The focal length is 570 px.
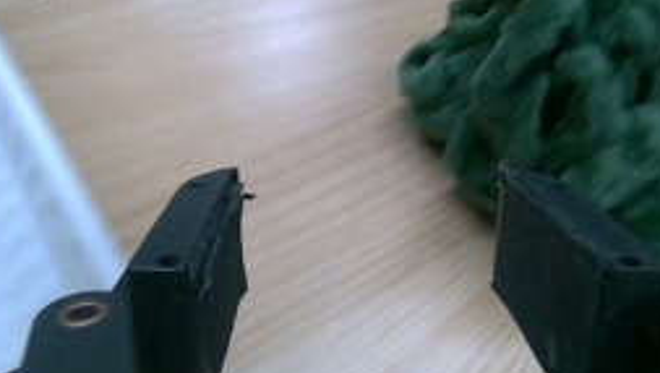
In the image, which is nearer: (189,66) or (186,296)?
(186,296)

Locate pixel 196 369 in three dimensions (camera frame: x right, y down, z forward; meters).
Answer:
(-0.017, 0.024, 0.073)

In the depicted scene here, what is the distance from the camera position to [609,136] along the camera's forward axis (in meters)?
0.179

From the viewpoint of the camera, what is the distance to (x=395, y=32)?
12.23 inches

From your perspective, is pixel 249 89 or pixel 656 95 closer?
pixel 656 95

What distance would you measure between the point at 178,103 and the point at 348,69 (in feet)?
0.283

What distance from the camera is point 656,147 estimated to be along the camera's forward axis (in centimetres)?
18.1

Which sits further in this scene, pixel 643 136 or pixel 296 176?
pixel 296 176

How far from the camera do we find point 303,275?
8.01 inches

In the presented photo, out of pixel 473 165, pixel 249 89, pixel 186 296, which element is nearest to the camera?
pixel 186 296

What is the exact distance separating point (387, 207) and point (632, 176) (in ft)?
0.287

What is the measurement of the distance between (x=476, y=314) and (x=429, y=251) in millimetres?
29

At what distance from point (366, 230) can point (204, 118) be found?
90 mm

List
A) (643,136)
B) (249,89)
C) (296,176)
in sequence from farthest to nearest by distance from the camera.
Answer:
(249,89) → (296,176) → (643,136)

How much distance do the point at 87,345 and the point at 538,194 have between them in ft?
0.224

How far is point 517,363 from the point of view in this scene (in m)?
0.190

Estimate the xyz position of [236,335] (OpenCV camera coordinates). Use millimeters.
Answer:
(-31, 49, 185)

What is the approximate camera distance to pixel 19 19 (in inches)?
11.16

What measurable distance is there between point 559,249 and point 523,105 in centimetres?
11.5

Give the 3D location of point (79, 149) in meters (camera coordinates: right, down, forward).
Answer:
(-0.104, -0.015, 0.231)

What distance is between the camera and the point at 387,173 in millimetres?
241

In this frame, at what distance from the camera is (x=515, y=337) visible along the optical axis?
195 millimetres

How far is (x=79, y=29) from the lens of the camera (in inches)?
11.17
